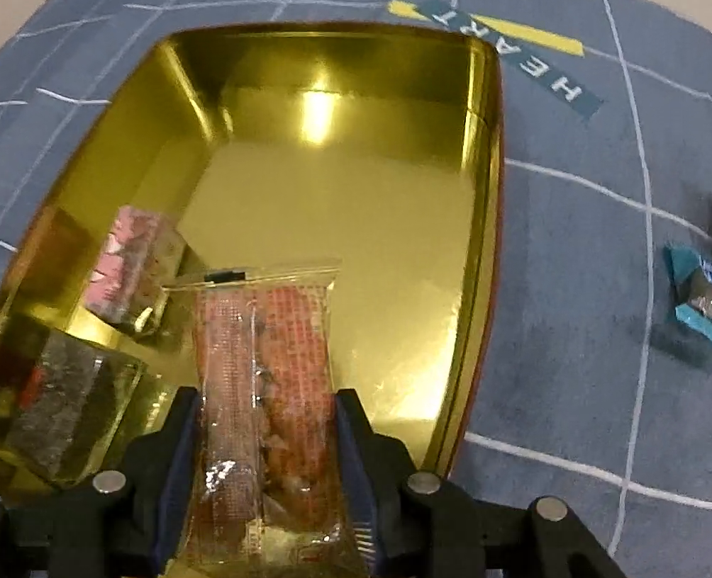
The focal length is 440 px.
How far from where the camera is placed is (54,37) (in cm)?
31.9

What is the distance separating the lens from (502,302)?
6.59 inches

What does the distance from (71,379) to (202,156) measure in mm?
131

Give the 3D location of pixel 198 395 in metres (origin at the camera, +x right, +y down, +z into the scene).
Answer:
(-0.040, 0.028, 0.107)

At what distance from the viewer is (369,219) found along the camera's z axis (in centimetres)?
18.6

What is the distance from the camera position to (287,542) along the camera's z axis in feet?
0.309

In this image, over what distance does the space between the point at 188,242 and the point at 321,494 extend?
13.3cm

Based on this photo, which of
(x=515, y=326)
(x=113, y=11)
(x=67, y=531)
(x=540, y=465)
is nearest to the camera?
(x=67, y=531)

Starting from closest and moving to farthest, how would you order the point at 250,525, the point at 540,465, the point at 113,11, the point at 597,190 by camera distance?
the point at 250,525
the point at 540,465
the point at 597,190
the point at 113,11

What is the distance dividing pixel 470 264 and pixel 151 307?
0.425ft

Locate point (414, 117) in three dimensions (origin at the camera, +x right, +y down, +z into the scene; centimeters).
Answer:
(3.2, -8.5, 20.7)

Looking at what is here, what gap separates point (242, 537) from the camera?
3.63 inches

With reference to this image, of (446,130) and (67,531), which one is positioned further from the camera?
(446,130)

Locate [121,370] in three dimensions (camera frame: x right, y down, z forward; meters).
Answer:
(-0.089, 0.032, 0.149)

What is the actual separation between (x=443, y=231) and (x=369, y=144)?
0.189 ft

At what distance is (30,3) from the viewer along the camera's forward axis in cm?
43.3

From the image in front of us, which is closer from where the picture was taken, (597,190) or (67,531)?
(67,531)

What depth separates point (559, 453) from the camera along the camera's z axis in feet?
0.462

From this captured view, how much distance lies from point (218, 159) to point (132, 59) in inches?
6.27

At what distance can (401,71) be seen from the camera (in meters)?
0.192

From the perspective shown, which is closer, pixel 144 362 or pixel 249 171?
pixel 144 362

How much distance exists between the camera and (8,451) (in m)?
0.128

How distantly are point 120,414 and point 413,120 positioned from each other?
0.192m
